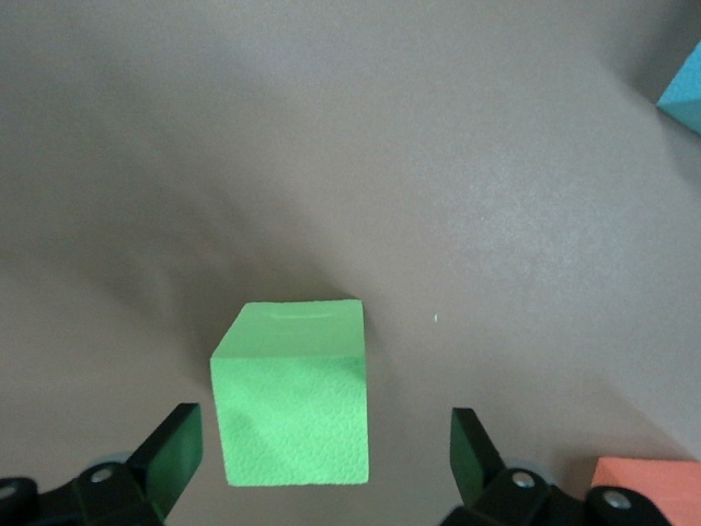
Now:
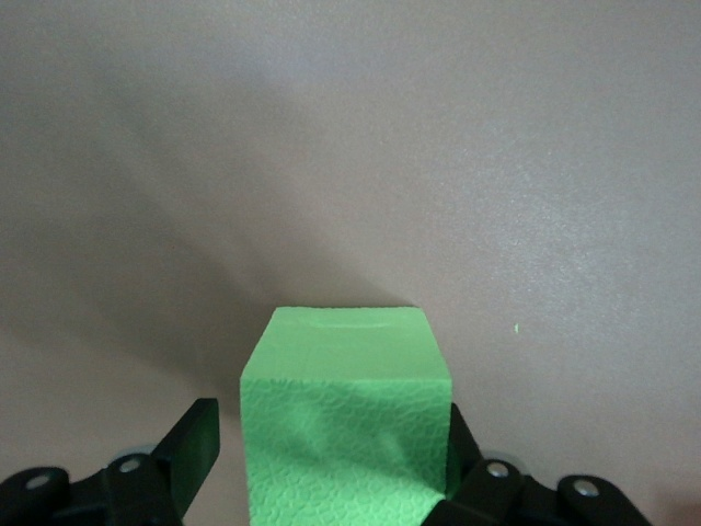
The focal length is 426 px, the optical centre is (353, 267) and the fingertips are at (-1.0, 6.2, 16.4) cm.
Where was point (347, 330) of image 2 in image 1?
[298, 318]
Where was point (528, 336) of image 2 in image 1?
[444, 325]
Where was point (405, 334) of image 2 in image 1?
[342, 322]
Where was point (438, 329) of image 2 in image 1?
[373, 318]
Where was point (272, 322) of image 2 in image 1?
[240, 316]
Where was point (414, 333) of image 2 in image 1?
[349, 321]
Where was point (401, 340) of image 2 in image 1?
[336, 326]
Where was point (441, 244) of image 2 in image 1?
[382, 243]
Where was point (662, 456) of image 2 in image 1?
[558, 419]
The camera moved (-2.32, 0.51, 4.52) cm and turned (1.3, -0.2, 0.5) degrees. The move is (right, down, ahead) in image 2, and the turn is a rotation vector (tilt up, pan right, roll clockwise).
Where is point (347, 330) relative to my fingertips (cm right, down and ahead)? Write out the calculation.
In image 1: (298, 318)
Lens distortion: small
Without the rotation = (298, 318) rotated by (-1.3, 0.2, -0.5) degrees = (300, 328)
Shift in x = 300 - 347 = -47 px
Pixels from centre = 300 - 353 = -53 px
Depth = (focal length · move right - pixels from centre · move ahead) / shift = (426 · (-2.32) - (-53) · 4.52) / (-47) = (-988.32 - (-239.56)) / (-47) = -748.76 / (-47) = 15.9 cm
Right of the camera = (x - centre x) · depth / focal length = (347 - 353) · 15.9 / 426 = -0.2 cm
Down from the camera = (y - centre y) · depth / focal length = (330 - 267) · 15.9 / 426 = 2.4 cm
Offset = (right, down, depth) - fingertips = (-0.2, 2.4, 15.9) - (-1.0, 6.2, 16.4) = (0.8, -3.8, -0.5) cm
If I closed now, would that point be between the fingertips? no
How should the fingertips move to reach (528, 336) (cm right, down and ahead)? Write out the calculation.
In image 1: (444, 325)
Lens distortion: small
Without the rotation = (444, 325) rotated by (-1.3, 0.2, -0.5) degrees = (446, 334)
Shift in x = 446 - 528 = -82 px
Pixels from centre = 446 - 353 = 93 px
Depth = (focal length · move right - pixels from centre · move ahead) / shift = (426 · (-2.32) - 93 · 4.52) / (-82) = (-988.32 - 420.36) / (-82) = -1408.68 / (-82) = 17.2 cm
Right of the camera = (x - centre x) · depth / focal length = (528 - 353) · 17.2 / 426 = 7.1 cm
Down from the camera = (y - centre y) · depth / focal length = (336 - 267) · 17.2 / 426 = 2.8 cm
Offset = (right, down, depth) - fingertips = (7.1, 2.8, 17.2) - (-1.0, 6.2, 16.4) = (8.1, -3.4, 0.8) cm
If I closed now, would that point be between the fingertips? no
